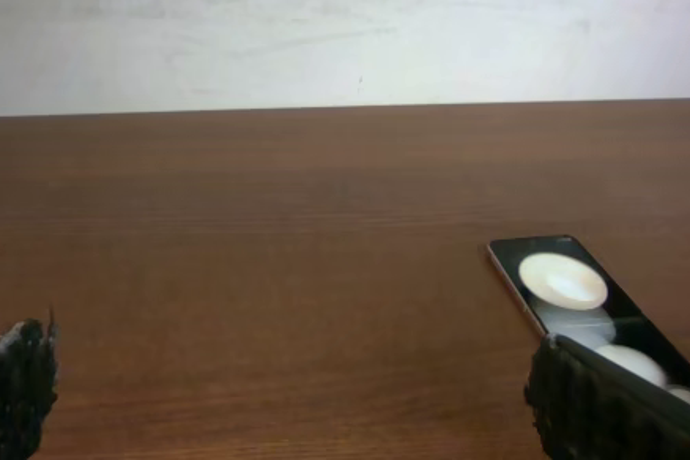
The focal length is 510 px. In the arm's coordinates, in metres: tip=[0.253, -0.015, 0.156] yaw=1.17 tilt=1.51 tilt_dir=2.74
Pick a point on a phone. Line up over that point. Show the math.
Phone: pixel (578, 307)
Spot straight below the gripper: below the image
Gap right in the image ≈ 0.181 m
Gap up in the image ≈ 0.183 m
Image right, in the arm's axes = (cos(yaw), sin(yaw)) = (cos(1.17), sin(1.17)) = (0.390, 0.921)
Image up, in the arm's axes = (-sin(yaw), cos(yaw)) = (-0.921, 0.390)
Move = gap right · image right + gap up · image up = 0.181 · (0.390, 0.921) + 0.183 · (-0.921, 0.390) = (-0.098, 0.238) m
Goal = tip + move = (0.253, -0.015) + (-0.098, 0.238) = (0.155, 0.223) m
Length of the move = √((-0.098)² + 0.238²) = 0.257 m
Lined up before moving (within 0.02 m)? 0.257 ≥ 0.02, so no
